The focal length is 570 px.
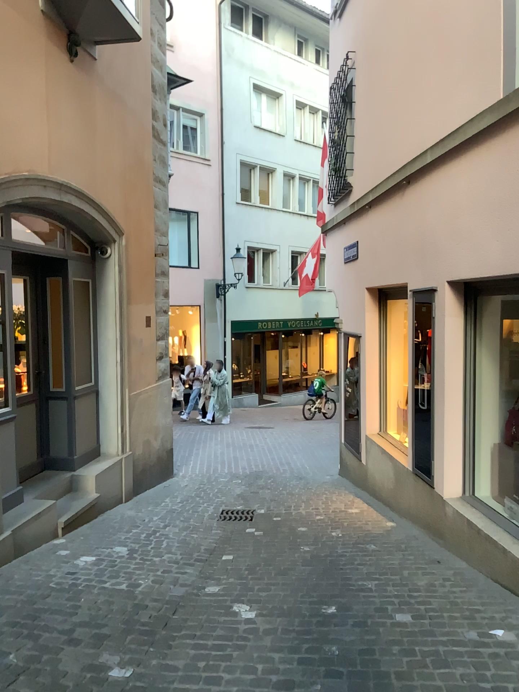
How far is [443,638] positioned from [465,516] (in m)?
1.40

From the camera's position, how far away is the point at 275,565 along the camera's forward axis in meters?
4.20

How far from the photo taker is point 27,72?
173 inches

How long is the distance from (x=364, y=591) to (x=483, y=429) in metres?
1.71

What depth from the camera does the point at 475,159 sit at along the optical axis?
3.97m

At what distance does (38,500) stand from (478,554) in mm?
3484

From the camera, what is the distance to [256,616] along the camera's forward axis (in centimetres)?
331

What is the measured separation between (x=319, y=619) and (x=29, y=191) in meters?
3.58

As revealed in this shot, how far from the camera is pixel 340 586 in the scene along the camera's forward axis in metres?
3.74

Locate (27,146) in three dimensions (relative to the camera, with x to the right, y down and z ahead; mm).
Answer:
(-1760, -1464, 4363)

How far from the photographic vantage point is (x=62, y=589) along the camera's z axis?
3.67m

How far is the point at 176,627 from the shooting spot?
3.17 metres

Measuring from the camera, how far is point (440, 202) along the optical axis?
4.54 meters

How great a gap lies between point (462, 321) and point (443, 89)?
182 cm

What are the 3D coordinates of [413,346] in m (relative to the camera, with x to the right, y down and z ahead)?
(1.35, 0.07, 4.98)

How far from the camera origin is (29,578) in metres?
3.83

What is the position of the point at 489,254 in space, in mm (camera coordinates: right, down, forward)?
(1526, -557, 3791)
